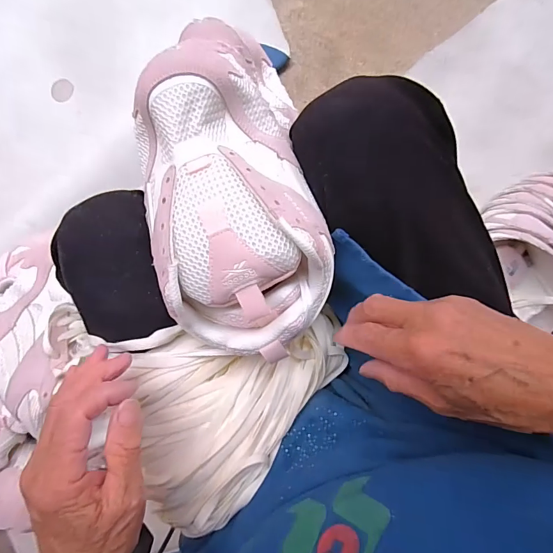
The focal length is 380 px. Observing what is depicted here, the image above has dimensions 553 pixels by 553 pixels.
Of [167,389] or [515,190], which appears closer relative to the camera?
[167,389]

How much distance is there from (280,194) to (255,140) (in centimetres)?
5.5

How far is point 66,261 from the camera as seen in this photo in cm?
30.1

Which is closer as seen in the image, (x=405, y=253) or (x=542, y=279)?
(x=405, y=253)

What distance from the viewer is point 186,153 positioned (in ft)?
0.822

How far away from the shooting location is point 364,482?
0.248 meters

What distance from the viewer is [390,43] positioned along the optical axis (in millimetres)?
702

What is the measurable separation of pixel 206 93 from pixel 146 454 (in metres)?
0.273

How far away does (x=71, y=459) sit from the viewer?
20.9cm

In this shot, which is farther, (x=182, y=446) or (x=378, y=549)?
(x=182, y=446)

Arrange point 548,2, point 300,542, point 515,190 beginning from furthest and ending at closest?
point 548,2, point 515,190, point 300,542

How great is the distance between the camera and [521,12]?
66.4 centimetres

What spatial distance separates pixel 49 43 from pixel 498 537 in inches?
39.27

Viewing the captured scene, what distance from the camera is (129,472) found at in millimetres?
222

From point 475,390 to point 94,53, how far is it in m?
0.876

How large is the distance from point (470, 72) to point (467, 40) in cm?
5.6

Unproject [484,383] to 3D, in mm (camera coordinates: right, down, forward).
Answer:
(111, 57, 210)

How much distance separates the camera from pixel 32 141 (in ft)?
2.508

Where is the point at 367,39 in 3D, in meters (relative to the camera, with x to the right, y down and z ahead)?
(0.168, -0.442, 0.707)

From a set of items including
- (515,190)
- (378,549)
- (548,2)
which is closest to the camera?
(378,549)

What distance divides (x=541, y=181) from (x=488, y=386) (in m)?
0.511

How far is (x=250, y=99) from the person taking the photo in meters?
0.275

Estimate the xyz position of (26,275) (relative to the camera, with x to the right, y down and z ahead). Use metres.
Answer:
(-0.265, -0.001, 0.391)
